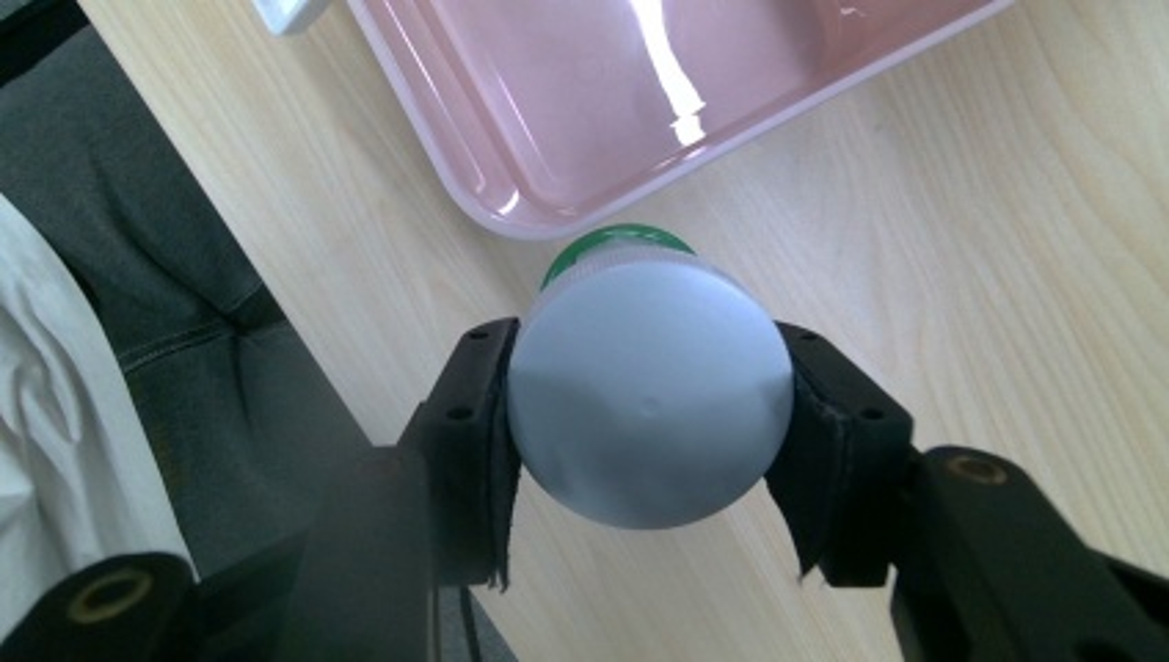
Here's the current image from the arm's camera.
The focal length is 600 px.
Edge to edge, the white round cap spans 40 mm.
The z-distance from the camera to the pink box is 262 mm.
